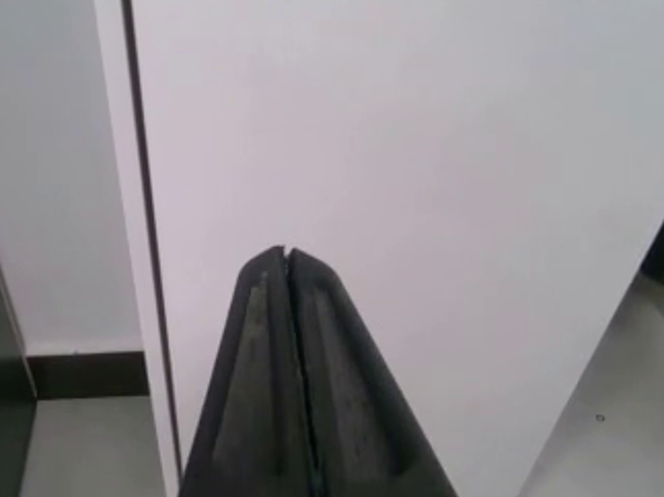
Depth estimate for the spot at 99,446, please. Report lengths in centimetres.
70.2 cm
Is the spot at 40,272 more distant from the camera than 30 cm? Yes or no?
yes
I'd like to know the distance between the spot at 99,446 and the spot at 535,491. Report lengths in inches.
17.4 in
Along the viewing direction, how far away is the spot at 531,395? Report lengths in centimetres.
43.6 cm
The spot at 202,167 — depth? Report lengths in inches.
11.4 in
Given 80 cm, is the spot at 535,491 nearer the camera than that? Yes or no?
yes
